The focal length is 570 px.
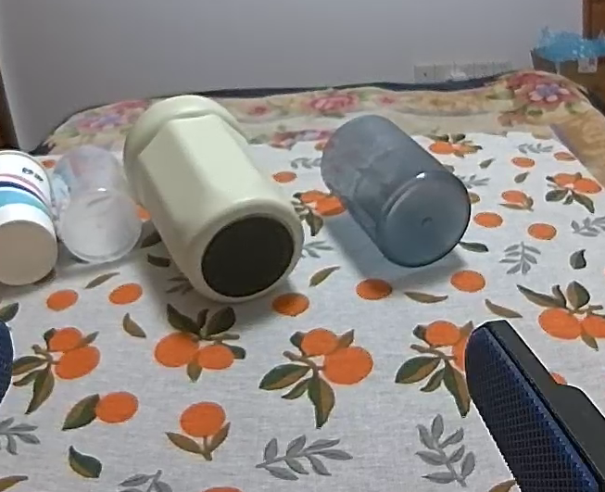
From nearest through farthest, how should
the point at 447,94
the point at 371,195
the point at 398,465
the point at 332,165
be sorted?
the point at 398,465 < the point at 371,195 < the point at 332,165 < the point at 447,94

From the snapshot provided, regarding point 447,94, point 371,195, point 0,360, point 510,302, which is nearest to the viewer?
point 0,360

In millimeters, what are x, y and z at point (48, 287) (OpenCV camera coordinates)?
(-161, 31, 341)

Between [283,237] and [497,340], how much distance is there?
20.7 cm

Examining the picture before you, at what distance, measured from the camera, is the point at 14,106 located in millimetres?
2296

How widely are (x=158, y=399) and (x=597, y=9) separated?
90.50 inches

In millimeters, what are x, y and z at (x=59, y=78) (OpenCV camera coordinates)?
(-1050, -710, 2234)

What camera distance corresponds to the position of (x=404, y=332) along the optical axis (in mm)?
294

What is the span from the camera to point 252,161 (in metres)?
0.324

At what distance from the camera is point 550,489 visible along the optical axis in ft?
0.265

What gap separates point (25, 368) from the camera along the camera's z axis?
0.905 ft

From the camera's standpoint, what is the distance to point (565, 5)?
205.5cm

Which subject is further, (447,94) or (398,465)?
(447,94)

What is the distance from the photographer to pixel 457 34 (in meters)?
2.140

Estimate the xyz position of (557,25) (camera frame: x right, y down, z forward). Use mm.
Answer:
(1099, -877, 2104)

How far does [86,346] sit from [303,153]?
0.277 metres

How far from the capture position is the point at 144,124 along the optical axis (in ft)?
1.180

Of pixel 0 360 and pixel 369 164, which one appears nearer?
pixel 0 360

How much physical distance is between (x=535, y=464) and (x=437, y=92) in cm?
146.5

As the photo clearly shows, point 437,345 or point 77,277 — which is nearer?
point 437,345

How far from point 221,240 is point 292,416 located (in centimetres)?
9.7

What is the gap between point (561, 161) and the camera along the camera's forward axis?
44.9cm

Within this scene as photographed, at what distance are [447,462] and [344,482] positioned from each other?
0.043 metres
